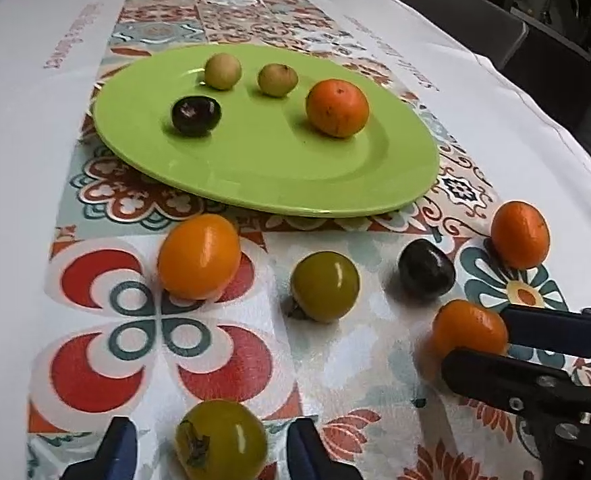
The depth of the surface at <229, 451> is 10 centimetres.
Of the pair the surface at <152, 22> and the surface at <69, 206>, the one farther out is the surface at <152, 22>.
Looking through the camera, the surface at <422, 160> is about 25 centimetres away.
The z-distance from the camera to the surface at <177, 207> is 20 centimetres.
